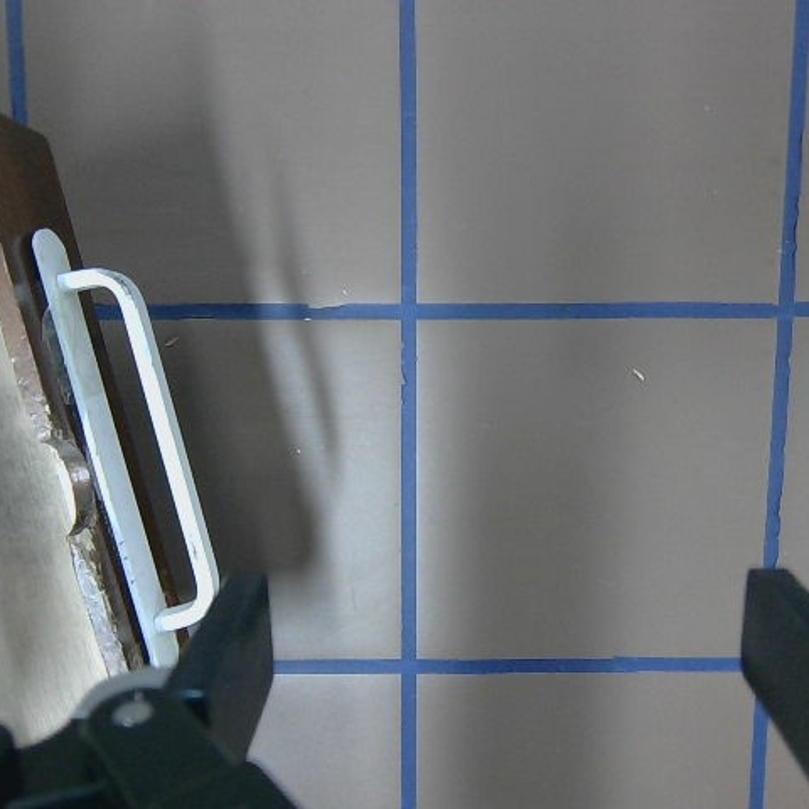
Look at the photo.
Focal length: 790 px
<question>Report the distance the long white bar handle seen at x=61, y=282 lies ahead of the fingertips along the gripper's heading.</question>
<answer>approx. 7.7 inches</answer>
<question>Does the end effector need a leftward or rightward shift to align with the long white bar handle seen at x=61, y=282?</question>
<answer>left</answer>
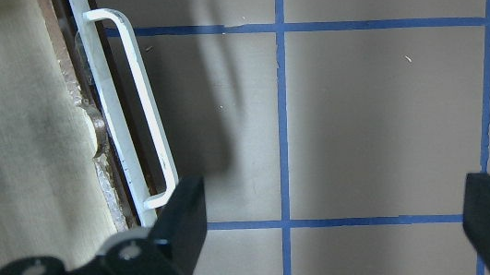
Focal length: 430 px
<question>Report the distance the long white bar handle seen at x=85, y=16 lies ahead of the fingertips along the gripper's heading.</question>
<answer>approx. 7.4 inches</answer>
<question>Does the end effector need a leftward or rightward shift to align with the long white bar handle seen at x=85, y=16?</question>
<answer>left</answer>
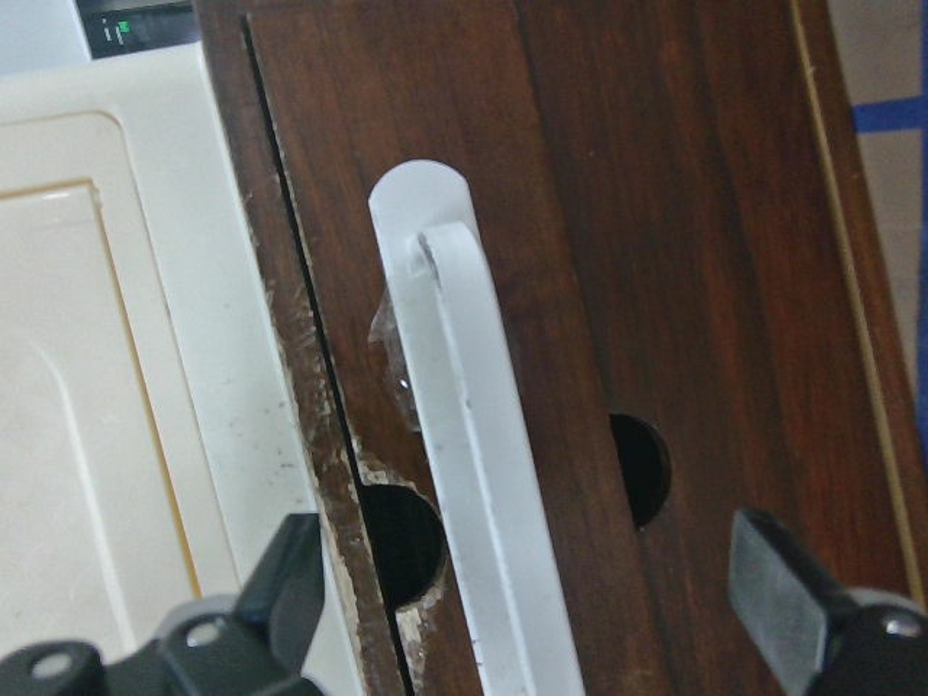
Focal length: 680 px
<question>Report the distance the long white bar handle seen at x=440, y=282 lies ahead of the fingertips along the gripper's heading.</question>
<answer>approx. 0.7 inches</answer>
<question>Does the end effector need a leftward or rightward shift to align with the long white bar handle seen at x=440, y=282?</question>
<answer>left</answer>
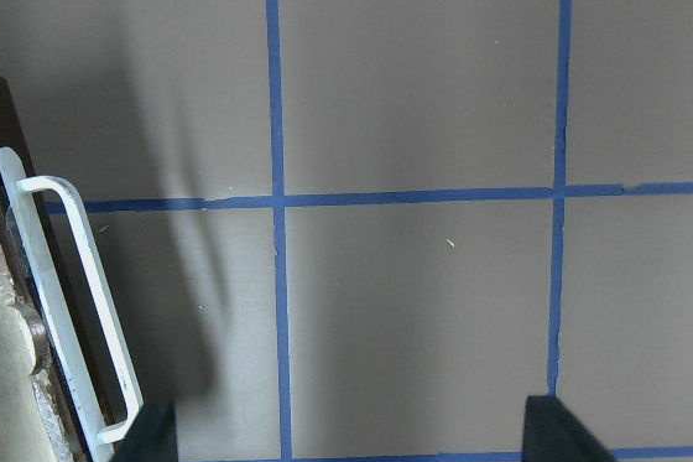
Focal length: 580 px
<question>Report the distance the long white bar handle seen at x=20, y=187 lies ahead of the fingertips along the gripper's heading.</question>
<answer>approx. 7.5 inches</answer>
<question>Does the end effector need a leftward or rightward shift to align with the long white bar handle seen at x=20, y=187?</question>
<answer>left</answer>
